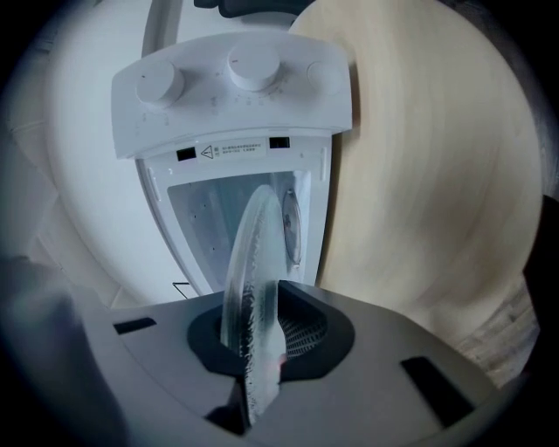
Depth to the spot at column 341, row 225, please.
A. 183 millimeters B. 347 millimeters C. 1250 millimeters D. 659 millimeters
A
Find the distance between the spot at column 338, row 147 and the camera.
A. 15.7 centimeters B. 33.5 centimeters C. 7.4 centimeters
A
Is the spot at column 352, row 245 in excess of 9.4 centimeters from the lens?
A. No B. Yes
B
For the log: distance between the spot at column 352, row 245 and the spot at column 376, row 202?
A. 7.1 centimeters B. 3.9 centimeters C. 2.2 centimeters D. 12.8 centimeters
A
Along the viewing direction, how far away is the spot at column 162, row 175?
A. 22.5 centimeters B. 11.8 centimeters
B
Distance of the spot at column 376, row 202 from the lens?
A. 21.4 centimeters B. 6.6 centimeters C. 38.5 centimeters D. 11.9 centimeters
D
